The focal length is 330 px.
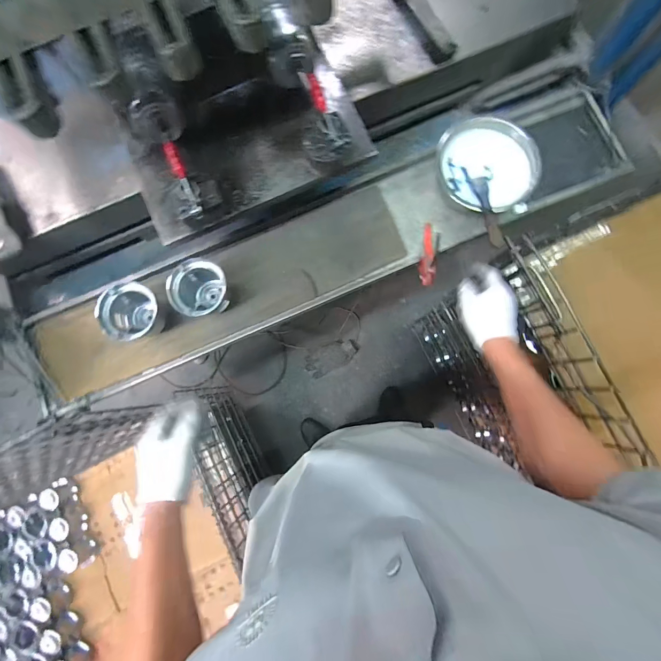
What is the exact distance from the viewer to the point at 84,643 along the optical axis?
102.0 cm

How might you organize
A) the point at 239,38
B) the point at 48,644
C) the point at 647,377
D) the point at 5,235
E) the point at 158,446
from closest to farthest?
the point at 239,38
the point at 158,446
the point at 5,235
the point at 647,377
the point at 48,644

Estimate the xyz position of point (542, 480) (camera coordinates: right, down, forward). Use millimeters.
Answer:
(253, 179, 395)

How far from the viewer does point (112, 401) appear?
1.31 m

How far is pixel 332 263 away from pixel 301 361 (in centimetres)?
82.8

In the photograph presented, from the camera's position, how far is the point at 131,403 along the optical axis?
1362mm

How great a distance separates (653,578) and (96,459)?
126.5cm

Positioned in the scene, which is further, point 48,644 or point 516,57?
point 48,644

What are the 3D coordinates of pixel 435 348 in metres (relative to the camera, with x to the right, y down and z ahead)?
(0.379, 0.065, 1.195)

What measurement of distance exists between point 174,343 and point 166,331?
0.03 metres

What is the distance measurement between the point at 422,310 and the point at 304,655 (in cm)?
128.2

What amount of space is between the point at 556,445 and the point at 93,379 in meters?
0.72

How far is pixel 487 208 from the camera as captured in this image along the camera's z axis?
21.43 inches

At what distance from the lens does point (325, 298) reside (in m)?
0.61

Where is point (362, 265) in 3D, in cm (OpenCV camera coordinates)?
(5.8, -11.9, 60.3)

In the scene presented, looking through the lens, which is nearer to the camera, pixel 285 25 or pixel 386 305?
pixel 285 25

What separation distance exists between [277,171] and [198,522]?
99.3cm

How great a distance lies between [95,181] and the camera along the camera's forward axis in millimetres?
573

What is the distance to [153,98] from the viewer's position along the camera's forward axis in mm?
433

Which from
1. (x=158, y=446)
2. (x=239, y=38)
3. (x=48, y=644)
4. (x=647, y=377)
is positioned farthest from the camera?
(x=48, y=644)

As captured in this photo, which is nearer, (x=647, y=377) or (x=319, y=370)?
(x=647, y=377)

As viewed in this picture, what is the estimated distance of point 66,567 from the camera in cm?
99.6

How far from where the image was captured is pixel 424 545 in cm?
20.2
